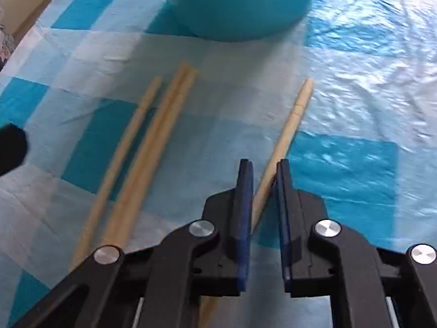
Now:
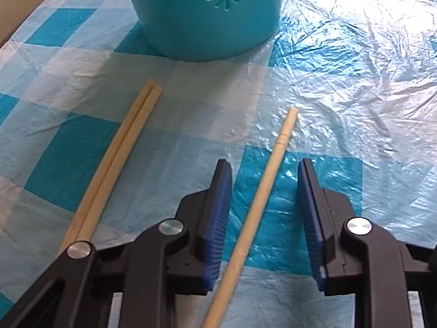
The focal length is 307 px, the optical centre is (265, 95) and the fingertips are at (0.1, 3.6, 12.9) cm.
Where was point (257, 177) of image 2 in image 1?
[297, 161]
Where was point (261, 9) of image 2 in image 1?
out of view
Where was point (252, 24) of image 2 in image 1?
[286, 4]
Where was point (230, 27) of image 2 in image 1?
[264, 7]
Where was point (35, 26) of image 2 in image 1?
[59, 9]
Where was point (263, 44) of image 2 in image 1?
[297, 23]
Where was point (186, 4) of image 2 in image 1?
out of view
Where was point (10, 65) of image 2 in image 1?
[37, 52]
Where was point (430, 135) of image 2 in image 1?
out of view
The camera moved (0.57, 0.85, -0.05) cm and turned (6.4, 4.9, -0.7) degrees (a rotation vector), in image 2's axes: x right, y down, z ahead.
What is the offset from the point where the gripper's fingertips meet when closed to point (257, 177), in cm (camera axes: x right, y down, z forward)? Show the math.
Match in image 1: (297, 161)
Lens distortion: small
With the camera's turn undone = (297, 161) rotated by (-6.4, -4.9, 0.7) degrees = (270, 198)
Parallax in y = 198 - 177 = 21 px
Pixels from centre = 198 - 95 = 103 px
Depth = (focal length · move down - pixels from centre · move ahead) / parallax = (307 · 0.85 - 103 · (-0.05)) / 21 = (260.95 - (-5.15)) / 21 = 266.1 / 21 = 12.7 cm
Right of the camera = (x - centre x) · depth / focal length = (257 - 265) · 12.7 / 307 = -0.3 cm
Down from the camera = (y - centre y) · depth / focal length = (177 - 95) · 12.7 / 307 = 3.4 cm
Offset = (right, down, depth) - fingertips = (-0.3, 3.4, 12.7) - (0.1, 3.6, 12.9) = (-0.4, -0.2, -0.2) cm
Between the fingers? yes
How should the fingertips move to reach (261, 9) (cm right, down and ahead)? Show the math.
Match in image 1: out of view, so can't triangulate
Depth ≈ 17.6 cm
Right of the camera ≈ -0.2 cm
Down from the camera ≈ -5.1 cm
Offset = (right, down, depth) - fingertips = (-0.2, -5.1, 17.6) - (0.1, 3.6, 12.9) = (-0.3, -8.7, 4.7) cm
Between the fingers? no
